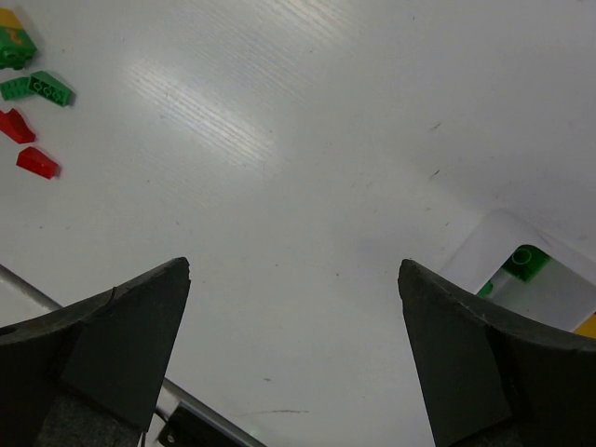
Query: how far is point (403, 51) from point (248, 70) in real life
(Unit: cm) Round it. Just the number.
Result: 12
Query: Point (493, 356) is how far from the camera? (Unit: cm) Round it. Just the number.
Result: 7
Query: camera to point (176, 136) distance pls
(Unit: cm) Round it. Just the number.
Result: 33
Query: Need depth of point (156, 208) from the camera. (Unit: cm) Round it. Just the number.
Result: 36
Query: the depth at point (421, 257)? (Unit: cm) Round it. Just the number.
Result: 31
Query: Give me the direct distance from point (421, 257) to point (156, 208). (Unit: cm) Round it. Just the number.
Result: 25
